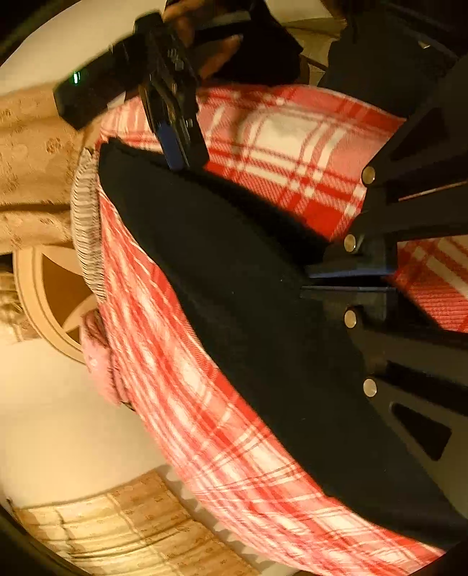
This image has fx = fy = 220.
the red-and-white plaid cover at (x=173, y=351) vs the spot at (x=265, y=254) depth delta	20 cm
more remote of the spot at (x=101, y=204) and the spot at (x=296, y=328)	The spot at (x=101, y=204)
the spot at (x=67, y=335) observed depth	116 cm
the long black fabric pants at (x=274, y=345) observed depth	15 cm
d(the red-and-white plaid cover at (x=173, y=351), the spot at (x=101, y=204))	53 cm
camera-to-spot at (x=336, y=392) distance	13 cm
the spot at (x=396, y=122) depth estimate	10 cm
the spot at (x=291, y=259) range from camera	13 cm
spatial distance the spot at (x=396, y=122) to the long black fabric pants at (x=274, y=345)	19 cm
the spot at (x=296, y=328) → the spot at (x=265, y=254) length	5 cm
